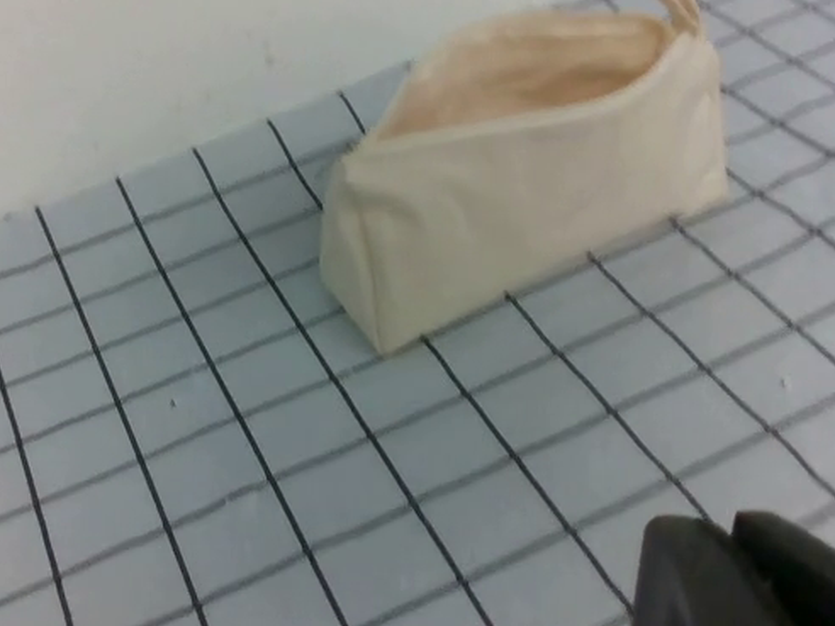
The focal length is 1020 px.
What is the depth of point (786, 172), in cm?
54.2
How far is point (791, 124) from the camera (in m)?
0.568
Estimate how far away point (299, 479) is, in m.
0.448
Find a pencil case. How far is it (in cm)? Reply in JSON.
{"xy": [525, 182], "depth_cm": 44.1}
